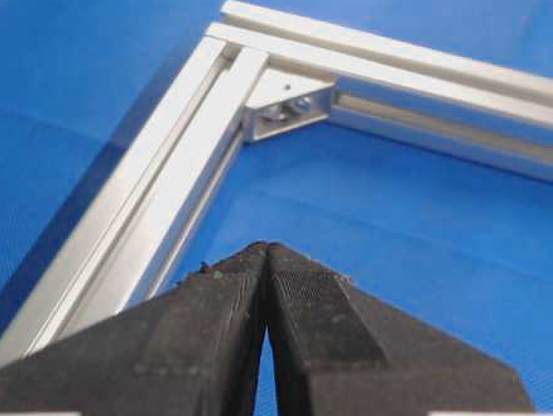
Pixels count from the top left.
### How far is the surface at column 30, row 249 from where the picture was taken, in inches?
About 11.3 in

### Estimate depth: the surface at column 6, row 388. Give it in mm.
About 74 mm

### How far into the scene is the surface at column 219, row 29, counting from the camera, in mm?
About 333 mm

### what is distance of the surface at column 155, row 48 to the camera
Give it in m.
About 0.369 m

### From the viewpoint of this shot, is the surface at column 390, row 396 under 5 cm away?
Nope

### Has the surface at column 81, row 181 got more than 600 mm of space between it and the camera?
Nope

